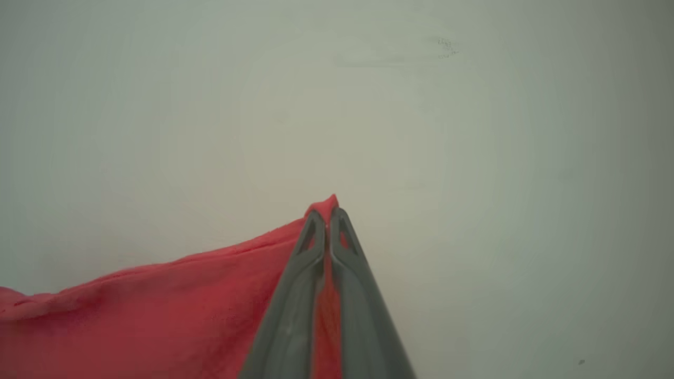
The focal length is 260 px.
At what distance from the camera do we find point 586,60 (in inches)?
8.74

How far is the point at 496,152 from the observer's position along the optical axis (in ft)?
0.78

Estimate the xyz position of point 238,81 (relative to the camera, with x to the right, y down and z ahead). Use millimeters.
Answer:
(-119, -153, 304)

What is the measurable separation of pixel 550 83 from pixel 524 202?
4.47 inches

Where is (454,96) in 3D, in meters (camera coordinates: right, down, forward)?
(0.113, -0.111, 0.249)

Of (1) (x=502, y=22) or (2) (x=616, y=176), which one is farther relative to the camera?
(1) (x=502, y=22)

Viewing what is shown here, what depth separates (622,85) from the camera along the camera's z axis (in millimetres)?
214

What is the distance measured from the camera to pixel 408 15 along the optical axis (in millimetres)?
260

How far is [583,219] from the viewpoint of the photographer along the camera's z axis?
0.22m

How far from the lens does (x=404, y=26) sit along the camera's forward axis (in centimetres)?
26.1

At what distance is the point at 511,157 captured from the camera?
0.23m

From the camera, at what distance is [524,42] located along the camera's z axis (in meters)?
0.23

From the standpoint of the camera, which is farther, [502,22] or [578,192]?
[502,22]

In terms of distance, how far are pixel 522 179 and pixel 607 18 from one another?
170 millimetres

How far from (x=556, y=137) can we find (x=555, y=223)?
78mm

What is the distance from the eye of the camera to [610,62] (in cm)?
21.9

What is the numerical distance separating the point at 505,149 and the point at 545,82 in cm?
7.2

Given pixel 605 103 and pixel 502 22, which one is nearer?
pixel 605 103

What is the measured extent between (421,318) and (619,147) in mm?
233

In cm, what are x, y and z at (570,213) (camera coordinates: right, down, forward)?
(20.3, 0.3, 21.8)

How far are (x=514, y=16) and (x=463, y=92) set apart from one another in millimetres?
86
